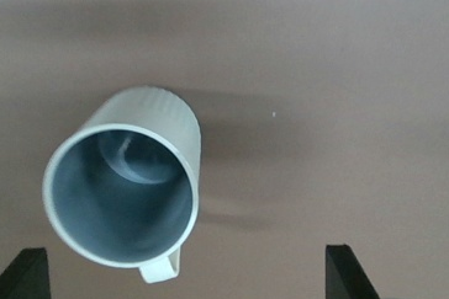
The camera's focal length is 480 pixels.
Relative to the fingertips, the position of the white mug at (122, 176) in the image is higher.
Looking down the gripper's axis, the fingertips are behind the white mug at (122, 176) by 17.3 centimeters.
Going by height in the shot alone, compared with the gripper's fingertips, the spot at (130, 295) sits lower.
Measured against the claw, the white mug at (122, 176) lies left.
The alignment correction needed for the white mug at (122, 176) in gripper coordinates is 5.7 centimeters to the left and 2.9 centimeters down.
